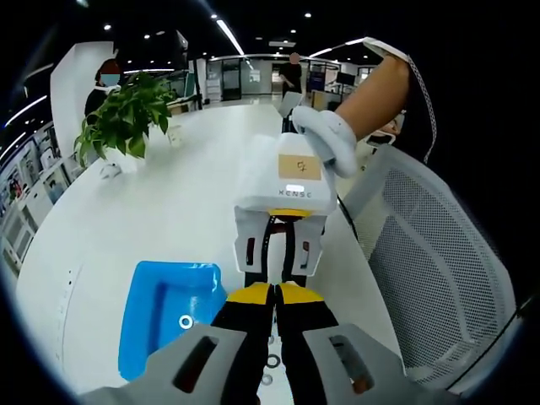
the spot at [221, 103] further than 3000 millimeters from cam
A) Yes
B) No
A
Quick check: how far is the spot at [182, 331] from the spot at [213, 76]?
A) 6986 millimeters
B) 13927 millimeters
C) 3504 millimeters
A
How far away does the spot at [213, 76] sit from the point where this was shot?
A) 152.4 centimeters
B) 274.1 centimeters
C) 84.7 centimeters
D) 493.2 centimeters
D
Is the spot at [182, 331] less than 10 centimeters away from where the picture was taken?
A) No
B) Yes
A
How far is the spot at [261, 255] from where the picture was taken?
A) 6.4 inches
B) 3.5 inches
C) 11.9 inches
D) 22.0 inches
A
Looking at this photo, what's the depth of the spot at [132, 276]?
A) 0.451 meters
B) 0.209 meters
B
